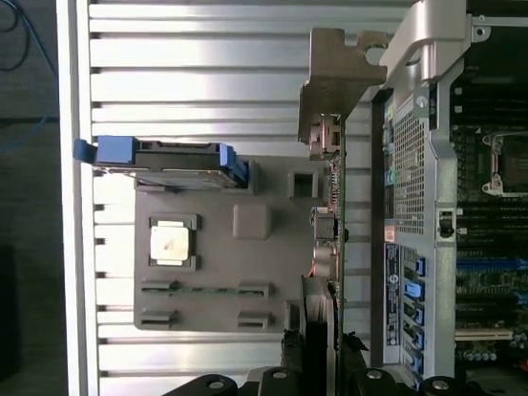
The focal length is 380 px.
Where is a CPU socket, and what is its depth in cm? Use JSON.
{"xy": [525, 158], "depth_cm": 43.4}
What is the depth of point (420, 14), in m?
0.282
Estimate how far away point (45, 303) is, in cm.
129.7
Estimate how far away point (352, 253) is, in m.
0.455
